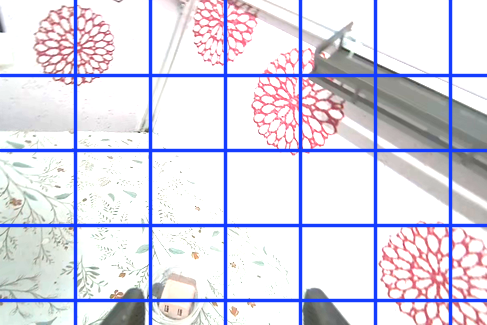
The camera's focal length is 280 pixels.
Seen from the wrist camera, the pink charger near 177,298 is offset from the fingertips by 0.065 m to the left.
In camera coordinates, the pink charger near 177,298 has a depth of 0.371 m.
